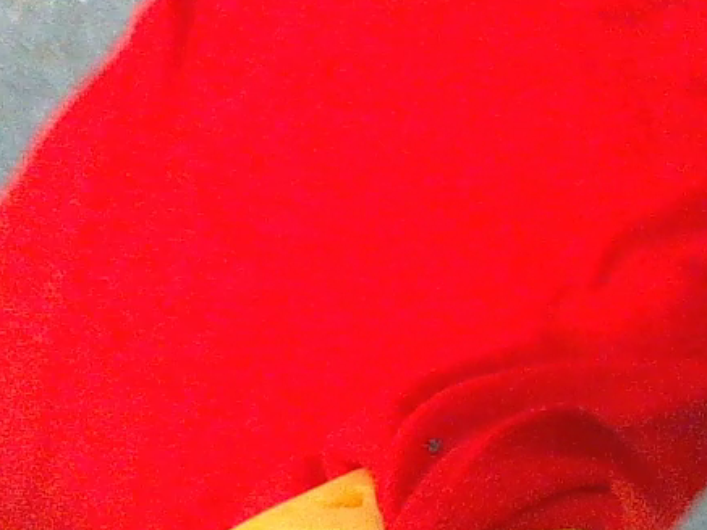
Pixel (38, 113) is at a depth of 53.5cm.
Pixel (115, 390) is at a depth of 38.0cm.
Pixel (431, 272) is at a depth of 25.5cm.
